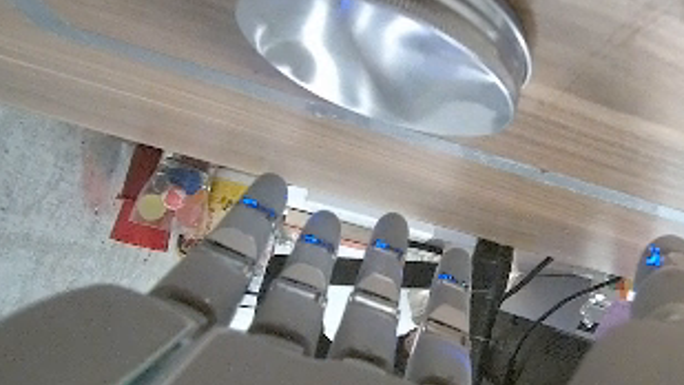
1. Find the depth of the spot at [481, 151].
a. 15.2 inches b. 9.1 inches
b. 9.1 inches
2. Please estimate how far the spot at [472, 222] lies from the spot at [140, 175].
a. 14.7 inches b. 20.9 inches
b. 20.9 inches
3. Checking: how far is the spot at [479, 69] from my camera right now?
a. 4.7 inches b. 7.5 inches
a. 4.7 inches
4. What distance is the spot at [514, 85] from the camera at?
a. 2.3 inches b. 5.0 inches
b. 5.0 inches
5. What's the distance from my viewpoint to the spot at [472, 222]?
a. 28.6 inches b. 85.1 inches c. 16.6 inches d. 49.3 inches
c. 16.6 inches
